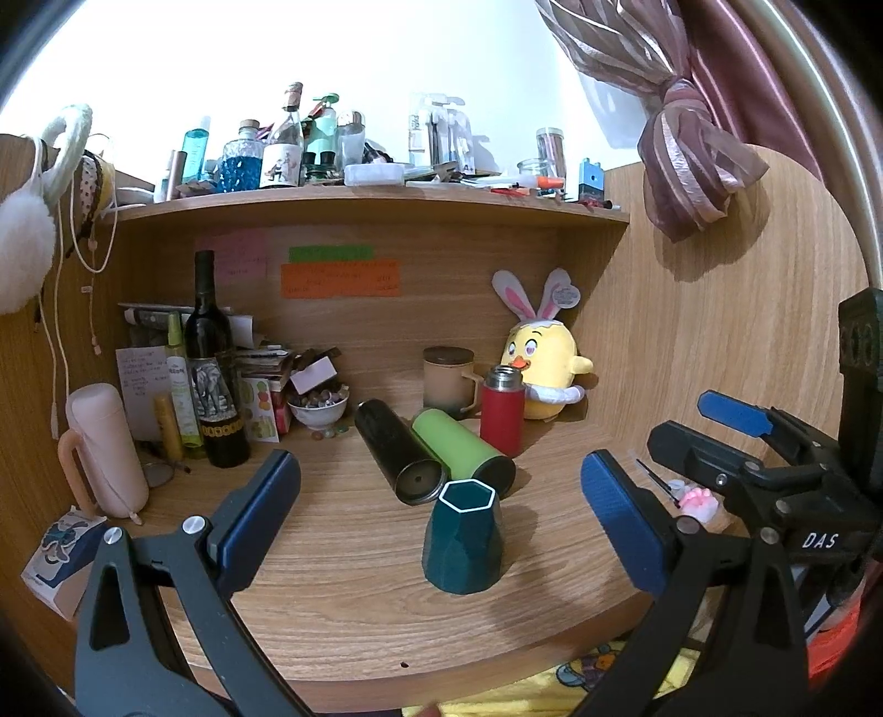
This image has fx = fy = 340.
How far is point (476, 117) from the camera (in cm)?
55.8
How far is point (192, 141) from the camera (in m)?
0.326
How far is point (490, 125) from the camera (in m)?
0.570
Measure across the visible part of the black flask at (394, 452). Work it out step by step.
Physical span ≈ 6.1 cm
Endpoints: (378, 467), (415, 434)
Apparent span = √((415 − 378)² + (467 − 434)²) = 50 px
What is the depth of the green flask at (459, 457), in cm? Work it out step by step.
Physical span ≈ 5.7 cm
Endpoints: (449, 472), (476, 434)
Apparent span = √((476 − 449)² + (472 − 434)²) = 47 px
Distance from the camera = focal length × physical span ÷ apparent span = 340 × 5.7 ÷ 47 = 41.2 cm
